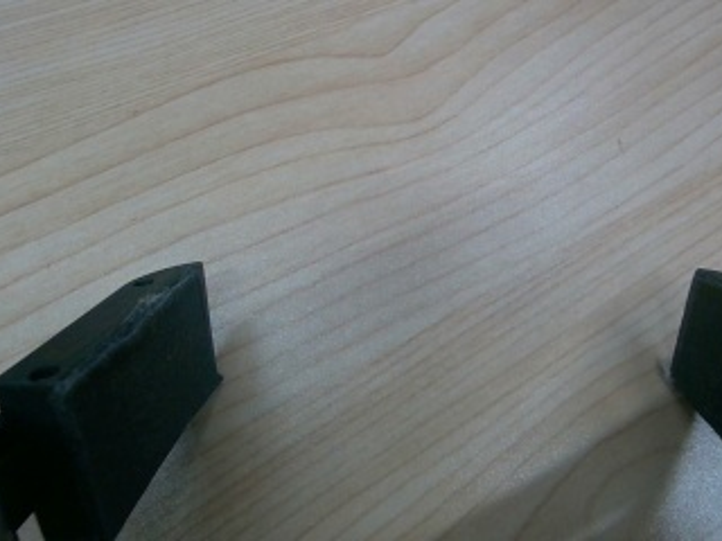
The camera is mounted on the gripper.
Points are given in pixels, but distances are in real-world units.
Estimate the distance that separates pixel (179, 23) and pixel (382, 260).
Around 3.8 inches
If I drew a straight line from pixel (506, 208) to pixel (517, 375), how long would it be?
Around 1.6 inches
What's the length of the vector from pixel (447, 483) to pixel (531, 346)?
Around 1.3 inches
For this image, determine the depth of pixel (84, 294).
Around 4.4 inches
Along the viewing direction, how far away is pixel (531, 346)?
Around 3.9 inches
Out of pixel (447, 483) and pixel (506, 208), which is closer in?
Pixel (447, 483)
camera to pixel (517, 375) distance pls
Around 3.8 inches
